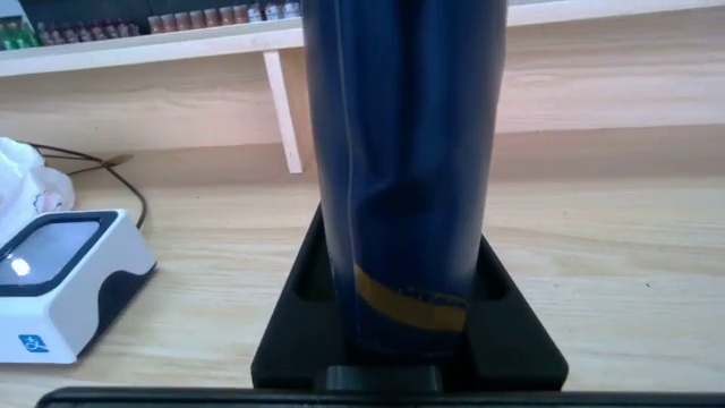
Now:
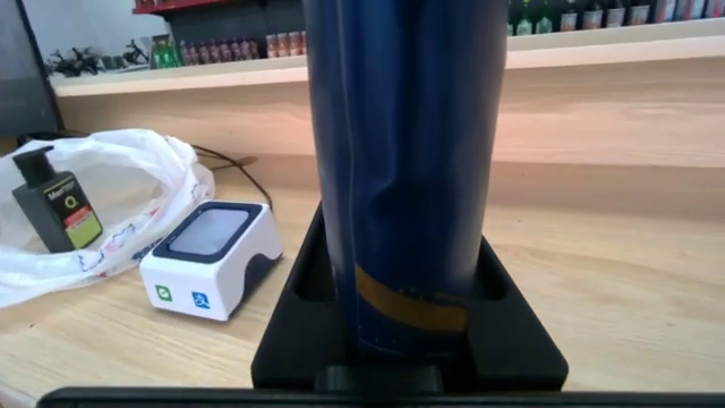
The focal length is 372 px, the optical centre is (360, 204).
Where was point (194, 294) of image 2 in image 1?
[22, 337]
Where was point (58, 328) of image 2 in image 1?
out of view
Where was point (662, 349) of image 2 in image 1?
[552, 316]
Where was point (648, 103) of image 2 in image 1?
[527, 73]
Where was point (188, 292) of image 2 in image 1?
[13, 337]
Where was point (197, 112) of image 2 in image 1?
[48, 105]
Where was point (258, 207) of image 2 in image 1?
[113, 215]
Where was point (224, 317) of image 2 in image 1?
[72, 358]
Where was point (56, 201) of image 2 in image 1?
out of view
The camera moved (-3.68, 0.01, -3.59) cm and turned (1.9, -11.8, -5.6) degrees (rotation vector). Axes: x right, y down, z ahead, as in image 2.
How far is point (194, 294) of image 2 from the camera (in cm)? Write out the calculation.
In image 1: (22, 337)
Lens distortion: small
Corrected for the turn = (22, 337) rotated by (-1.9, 11.8, 5.6) degrees = (129, 305)
Parallax in x = 129 - 194 = -65 px
Pixels from centre = 129 - 360 = -231 px
Depth = (focal length · move right - pixels from centre · move ahead) / parallax = (372 · (-3.68) - (-231) · (-3.59)) / (-65) = (-1368.96 - 829.29) / (-65) = -2198.25 / (-65) = 33.8 cm
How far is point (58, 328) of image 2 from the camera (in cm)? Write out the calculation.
In image 1: out of view, so can't triangulate
Estimated depth ≈ 37.2 cm
